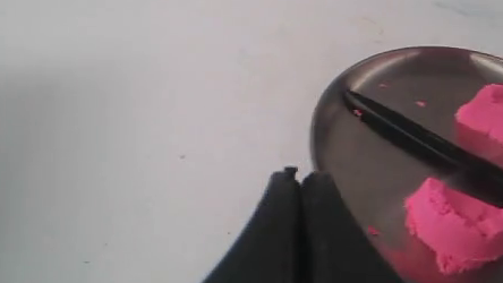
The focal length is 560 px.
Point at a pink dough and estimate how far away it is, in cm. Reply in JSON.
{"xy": [470, 233], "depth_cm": 36.0}
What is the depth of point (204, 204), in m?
0.397
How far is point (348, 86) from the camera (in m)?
0.495
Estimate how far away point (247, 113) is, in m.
0.472
